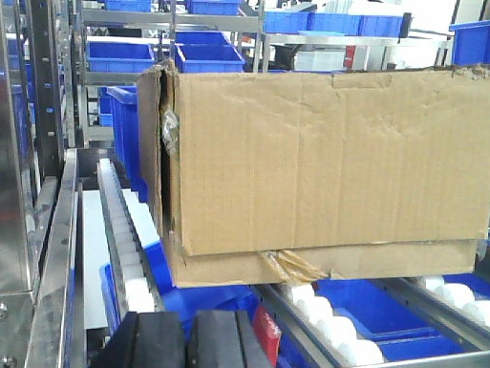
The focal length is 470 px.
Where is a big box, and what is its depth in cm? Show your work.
Position in the image: (322, 158)
Edges: (315, 75), (315, 277)
Apparent size = 277 - 75 = 202 px
Real size ≈ 18.2 cm
Distance = focal length * real size / apparent size = 470 * 18.2 / 202 = 42.3 cm
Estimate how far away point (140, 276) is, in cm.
46.3
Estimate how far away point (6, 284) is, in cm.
34.4
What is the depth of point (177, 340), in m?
0.096
